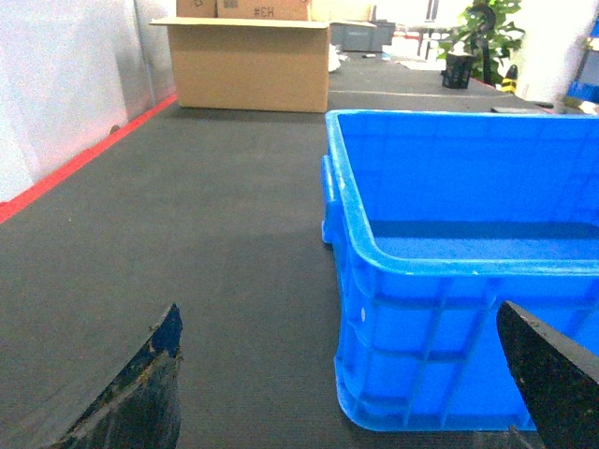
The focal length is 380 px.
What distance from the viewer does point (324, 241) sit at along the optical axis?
521 mm

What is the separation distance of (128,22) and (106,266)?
901 mm

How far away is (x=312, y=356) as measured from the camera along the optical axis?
1.185ft

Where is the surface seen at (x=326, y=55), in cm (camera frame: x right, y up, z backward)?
(4.9, 51.3, -108.9)

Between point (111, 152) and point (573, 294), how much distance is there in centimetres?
88.4

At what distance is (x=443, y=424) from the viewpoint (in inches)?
11.46

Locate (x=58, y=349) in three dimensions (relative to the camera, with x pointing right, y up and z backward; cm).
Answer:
(-24.2, -11.3, -36.4)

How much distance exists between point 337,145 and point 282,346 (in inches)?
8.09

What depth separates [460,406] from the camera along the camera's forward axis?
288 millimetres

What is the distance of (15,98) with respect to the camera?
0.670 meters

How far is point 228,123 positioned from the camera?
105.9cm

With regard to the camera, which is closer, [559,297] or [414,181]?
[559,297]

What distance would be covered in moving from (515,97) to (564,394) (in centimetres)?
170.2

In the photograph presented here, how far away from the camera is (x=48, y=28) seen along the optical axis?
0.745 metres

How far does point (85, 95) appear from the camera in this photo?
87.5cm

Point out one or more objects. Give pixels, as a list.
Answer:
- cardboard carton (252,61)

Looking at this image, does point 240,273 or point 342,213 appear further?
point 240,273

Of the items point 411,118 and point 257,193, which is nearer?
point 411,118
